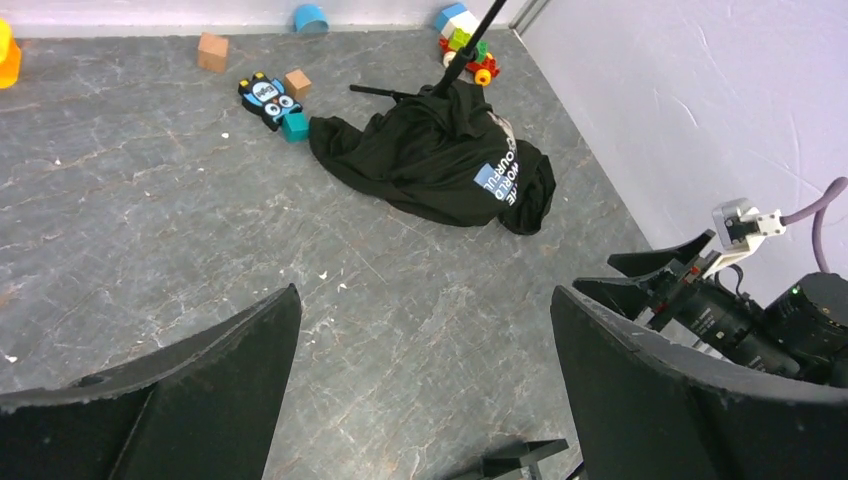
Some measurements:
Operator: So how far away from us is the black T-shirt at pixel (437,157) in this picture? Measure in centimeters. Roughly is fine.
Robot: Roughly 57 centimeters.
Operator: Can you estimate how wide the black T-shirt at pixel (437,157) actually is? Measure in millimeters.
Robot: Roughly 175 millimeters.
